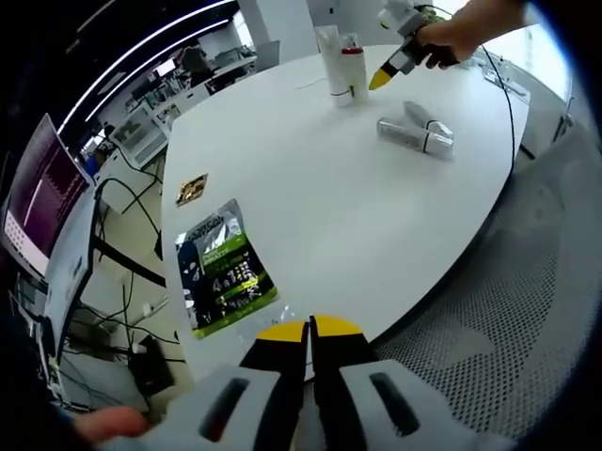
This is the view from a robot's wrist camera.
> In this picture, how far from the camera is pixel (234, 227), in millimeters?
Roughly 247 mm.
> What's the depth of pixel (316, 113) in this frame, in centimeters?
Roughly 37.0 cm.
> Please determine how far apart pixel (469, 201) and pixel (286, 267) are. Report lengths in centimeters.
Roughly 24.2 cm.
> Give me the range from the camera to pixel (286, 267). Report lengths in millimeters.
Roughly 203 mm.
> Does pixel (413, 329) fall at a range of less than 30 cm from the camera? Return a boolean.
True
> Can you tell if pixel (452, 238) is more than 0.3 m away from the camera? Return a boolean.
False
